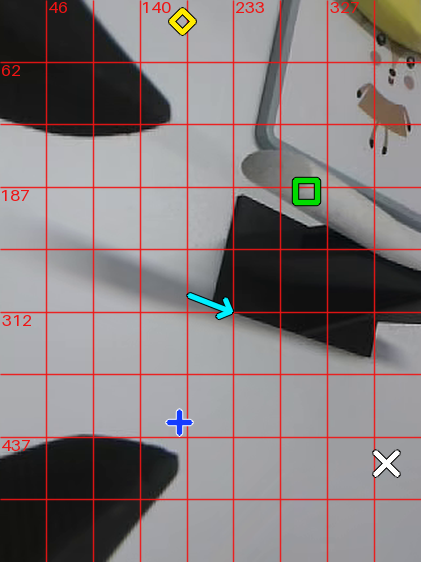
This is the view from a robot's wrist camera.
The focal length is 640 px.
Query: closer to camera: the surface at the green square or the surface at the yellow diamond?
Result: surface at the green square
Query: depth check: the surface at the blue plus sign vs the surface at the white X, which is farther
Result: surface at the white X
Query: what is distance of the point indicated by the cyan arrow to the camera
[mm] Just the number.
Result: 425
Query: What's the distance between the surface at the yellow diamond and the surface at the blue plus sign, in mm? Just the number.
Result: 251
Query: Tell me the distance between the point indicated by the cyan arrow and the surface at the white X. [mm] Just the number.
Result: 200
